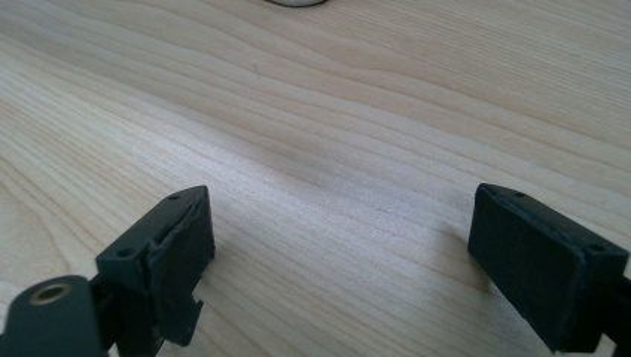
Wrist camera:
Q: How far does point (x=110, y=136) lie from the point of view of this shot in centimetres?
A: 12.4 cm
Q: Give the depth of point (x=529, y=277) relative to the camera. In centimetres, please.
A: 6.9 cm
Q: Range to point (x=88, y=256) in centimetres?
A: 10.2 cm
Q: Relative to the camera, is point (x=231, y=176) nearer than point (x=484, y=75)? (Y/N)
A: Y
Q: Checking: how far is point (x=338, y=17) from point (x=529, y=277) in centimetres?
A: 13.8 cm
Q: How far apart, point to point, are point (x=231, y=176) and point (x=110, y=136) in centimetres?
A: 5.2 cm
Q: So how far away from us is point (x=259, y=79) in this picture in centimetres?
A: 13.8 cm
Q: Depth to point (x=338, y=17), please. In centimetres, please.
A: 15.7 cm
